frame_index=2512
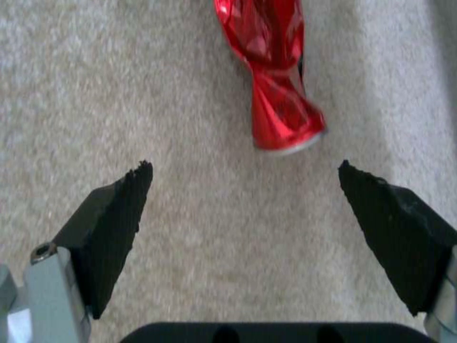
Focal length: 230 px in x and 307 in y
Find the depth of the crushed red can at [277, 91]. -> Looking through the camera, the crushed red can at [277, 91] is about 15.4 centimetres away.
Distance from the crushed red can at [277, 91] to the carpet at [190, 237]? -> A string stretched from the carpet at [190, 237] to the crushed red can at [277, 91] would measure 9.7 centimetres.
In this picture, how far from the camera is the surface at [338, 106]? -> The surface at [338, 106] is at a depth of 22.3 centimetres.
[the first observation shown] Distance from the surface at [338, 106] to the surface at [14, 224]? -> In the real scene, the surface at [14, 224] and the surface at [338, 106] are separated by 25.4 centimetres, point to point.
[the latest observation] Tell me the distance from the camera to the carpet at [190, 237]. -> The distance from the camera to the carpet at [190, 237] is 16.7 centimetres.
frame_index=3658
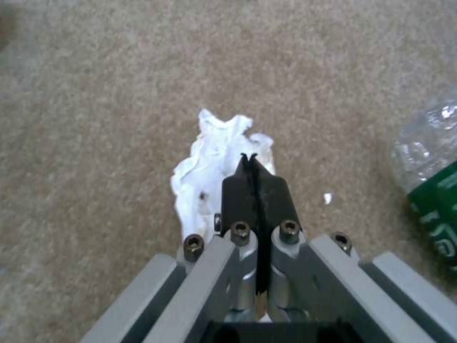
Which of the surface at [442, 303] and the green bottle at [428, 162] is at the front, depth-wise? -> In the depth comparison of the surface at [442, 303] and the green bottle at [428, 162], the closer one is the surface at [442, 303].
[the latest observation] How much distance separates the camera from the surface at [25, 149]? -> The camera is separated from the surface at [25, 149] by 16.7 centimetres.
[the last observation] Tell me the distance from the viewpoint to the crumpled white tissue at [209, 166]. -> The distance from the camera to the crumpled white tissue at [209, 166] comes out to 16.6 centimetres.
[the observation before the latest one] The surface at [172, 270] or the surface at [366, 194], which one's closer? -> Comparing how far the surface at [366, 194] and the surface at [172, 270] are from the camera, the nearer is the surface at [366, 194].
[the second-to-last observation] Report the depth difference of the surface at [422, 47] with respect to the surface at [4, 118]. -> Relative to the surface at [4, 118], the surface at [422, 47] is further back by 14.1 centimetres.
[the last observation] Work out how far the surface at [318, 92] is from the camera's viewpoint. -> The surface at [318, 92] appears at a camera distance of 21.5 centimetres.
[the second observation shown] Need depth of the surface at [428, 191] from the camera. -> The photo places the surface at [428, 191] at a depth of 14.2 centimetres.
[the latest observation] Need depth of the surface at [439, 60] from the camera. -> The camera depth at the surface at [439, 60] is 24.9 centimetres.
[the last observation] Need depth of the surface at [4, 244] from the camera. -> The distance from the camera to the surface at [4, 244] is 14.0 centimetres.
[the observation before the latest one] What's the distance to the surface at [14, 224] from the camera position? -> The distance from the camera to the surface at [14, 224] is 12.9 centimetres.
